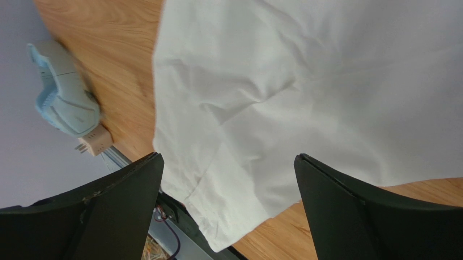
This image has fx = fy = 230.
The lateral offset of the white cloth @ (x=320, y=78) from the gripper fingertips is 63 millimetres right.
Measured along the approach axis, the fingertips are short of the white cloth by 44 millimetres.
